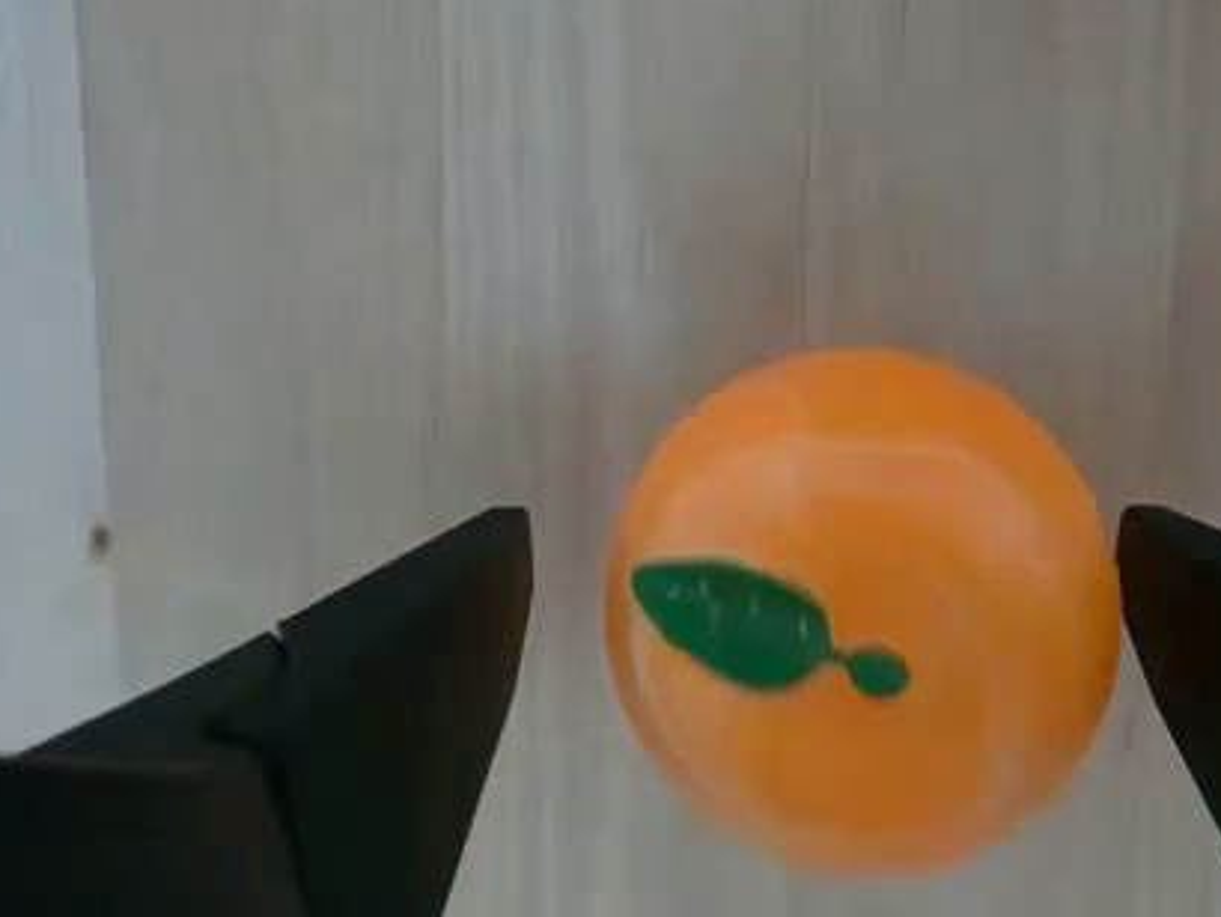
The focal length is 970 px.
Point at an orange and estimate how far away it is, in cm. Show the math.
Pixel: (868, 635)
Edge pixels: (606, 610), (1118, 610)
Apparent span = 1118 - 606 = 512 px
Physical span ≈ 4.8 cm
Distance = focal length · physical span / apparent span = 970 · 4.8 / 512 = 9.1 cm
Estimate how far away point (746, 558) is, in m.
0.09
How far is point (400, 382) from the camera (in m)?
0.13
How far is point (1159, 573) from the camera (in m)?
0.10
